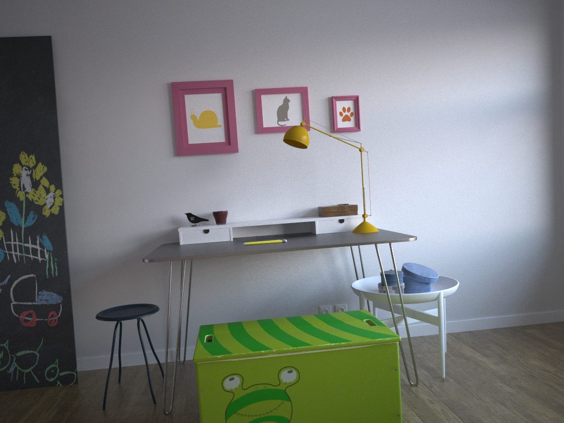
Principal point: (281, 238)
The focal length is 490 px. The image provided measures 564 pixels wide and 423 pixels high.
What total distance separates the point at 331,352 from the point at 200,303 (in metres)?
1.38

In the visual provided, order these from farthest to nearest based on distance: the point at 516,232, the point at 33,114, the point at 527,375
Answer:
the point at 516,232
the point at 33,114
the point at 527,375

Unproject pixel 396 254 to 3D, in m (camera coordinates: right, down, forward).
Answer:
(0.75, 0.10, 3.20)

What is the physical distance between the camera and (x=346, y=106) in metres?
3.08

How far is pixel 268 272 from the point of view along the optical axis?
3.12m

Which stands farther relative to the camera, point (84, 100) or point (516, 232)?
point (516, 232)

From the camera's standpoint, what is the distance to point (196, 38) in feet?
9.68

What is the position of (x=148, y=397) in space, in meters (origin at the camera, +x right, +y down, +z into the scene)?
(-0.70, 0.83, 2.55)

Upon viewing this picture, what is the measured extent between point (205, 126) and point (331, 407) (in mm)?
1849

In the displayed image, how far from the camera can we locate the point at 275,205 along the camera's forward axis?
10.1ft

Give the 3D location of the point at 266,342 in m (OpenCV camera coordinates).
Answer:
(-0.06, 0.42, 1.97)

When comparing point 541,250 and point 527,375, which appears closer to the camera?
point 527,375

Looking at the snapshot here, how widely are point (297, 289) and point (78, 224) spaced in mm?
1412

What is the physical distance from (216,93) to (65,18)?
3.17 ft

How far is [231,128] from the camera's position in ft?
9.83

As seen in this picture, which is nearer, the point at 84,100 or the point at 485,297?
the point at 84,100

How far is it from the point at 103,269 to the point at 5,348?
0.69 m

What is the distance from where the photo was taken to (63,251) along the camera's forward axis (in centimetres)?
282

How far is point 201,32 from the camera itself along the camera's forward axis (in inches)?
116

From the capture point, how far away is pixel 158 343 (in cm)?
308

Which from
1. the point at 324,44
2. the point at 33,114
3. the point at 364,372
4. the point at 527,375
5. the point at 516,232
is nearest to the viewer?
the point at 364,372

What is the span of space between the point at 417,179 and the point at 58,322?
2.36 m

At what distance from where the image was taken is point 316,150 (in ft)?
10.1
